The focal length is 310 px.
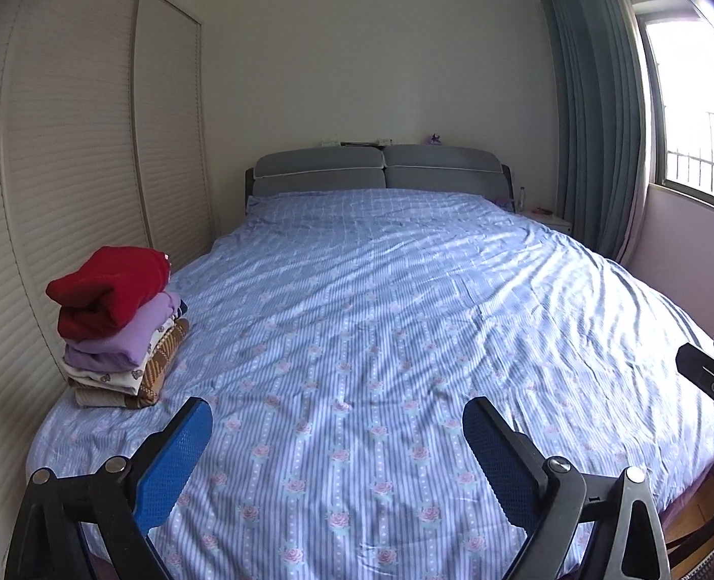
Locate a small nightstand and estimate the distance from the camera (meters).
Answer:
(548, 218), 2.186 meters

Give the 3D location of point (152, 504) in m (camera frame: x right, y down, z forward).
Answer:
(-0.055, 0.058, 0.056)

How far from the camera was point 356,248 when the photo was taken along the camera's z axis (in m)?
1.013

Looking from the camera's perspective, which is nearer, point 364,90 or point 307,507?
point 307,507

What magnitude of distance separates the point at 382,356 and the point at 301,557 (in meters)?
0.349

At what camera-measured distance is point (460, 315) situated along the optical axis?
0.614m

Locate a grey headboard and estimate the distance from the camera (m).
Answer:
(376,175), 1.987 m

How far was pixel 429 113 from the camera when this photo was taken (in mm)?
2075

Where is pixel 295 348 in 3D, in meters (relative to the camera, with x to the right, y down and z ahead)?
(-0.109, 0.105, 0.542)

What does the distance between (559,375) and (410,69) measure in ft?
7.756

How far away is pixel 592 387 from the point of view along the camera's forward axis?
1.367 ft

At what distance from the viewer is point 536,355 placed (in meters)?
0.497

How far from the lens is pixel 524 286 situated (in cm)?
73.5

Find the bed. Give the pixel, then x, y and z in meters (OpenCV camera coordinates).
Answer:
[391,322], at (0.068, 0.063, 0.607)

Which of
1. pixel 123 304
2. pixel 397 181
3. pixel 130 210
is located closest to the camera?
pixel 123 304

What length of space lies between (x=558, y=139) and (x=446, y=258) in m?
2.176

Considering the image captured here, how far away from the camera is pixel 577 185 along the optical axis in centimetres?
185.7

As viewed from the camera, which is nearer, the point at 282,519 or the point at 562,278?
the point at 282,519

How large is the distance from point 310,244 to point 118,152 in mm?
1186

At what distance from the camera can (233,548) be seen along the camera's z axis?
0.235 metres
